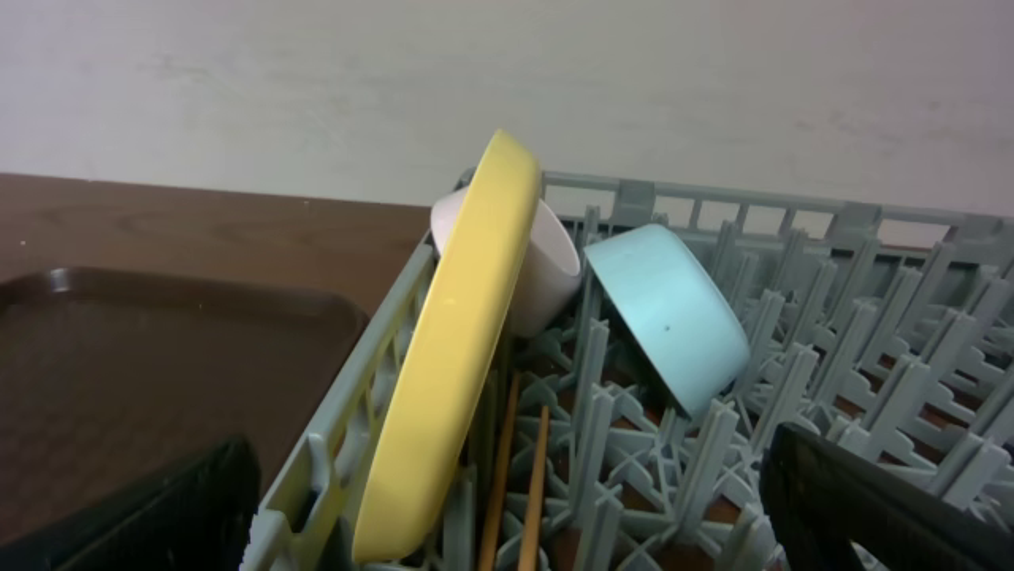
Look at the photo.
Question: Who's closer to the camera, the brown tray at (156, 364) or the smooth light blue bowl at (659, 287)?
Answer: The smooth light blue bowl sits closer.

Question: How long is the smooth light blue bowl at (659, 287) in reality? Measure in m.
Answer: 0.100 m or so.

